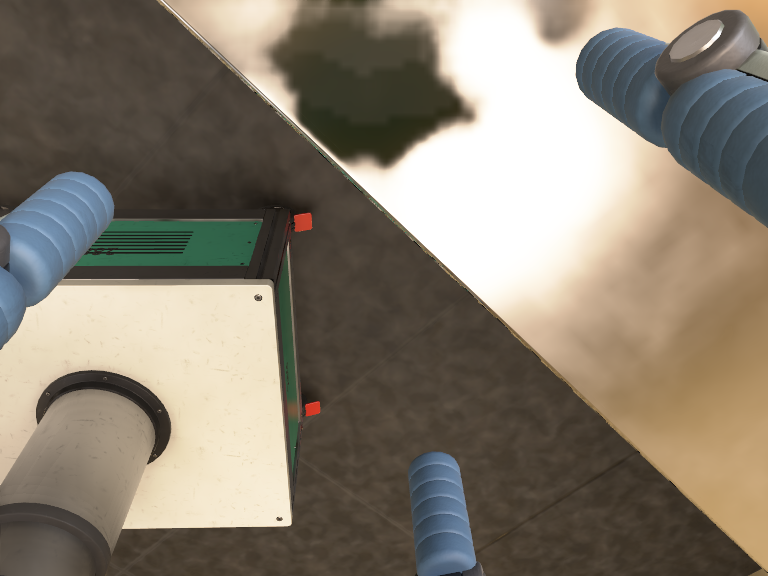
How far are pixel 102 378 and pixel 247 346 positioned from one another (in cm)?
21.8

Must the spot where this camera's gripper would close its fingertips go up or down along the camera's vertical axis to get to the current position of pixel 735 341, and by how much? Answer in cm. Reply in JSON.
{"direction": "down", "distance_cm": 2.2}

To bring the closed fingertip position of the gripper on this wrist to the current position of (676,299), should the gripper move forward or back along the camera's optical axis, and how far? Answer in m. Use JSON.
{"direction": "forward", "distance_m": 0.036}

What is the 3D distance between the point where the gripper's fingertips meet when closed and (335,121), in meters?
0.041

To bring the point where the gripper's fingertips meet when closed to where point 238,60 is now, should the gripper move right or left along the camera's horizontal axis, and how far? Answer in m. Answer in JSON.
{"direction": "left", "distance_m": 0.034}

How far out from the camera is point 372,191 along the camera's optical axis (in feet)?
0.597

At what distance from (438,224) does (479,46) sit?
49mm

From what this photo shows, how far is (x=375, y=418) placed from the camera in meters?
1.426

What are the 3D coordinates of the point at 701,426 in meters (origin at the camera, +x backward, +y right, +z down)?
(-0.230, 0.112, 0.049)

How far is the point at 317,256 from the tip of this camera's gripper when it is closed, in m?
1.064

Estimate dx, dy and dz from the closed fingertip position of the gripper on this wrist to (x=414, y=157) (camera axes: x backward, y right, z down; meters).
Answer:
(-0.011, 0.011, -0.031)

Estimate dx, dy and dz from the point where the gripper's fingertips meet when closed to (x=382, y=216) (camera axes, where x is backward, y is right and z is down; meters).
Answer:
(-1.019, 0.000, -0.125)

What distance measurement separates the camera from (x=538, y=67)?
0.167 meters

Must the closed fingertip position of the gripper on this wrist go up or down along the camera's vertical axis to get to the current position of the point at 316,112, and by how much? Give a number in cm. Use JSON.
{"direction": "up", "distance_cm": 4.1}

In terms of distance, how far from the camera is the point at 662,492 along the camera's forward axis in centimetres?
157.1

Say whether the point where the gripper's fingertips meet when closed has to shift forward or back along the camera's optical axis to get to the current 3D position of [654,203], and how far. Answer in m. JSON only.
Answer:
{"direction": "forward", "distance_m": 0.020}

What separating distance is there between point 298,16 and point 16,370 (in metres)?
0.952

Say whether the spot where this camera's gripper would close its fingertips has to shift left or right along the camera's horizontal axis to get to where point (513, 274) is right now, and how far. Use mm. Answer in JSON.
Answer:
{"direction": "right", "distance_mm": 41}

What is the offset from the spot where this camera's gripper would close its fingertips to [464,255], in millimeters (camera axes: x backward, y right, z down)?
(-26, 26, -5)

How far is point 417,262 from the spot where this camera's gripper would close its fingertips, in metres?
1.072
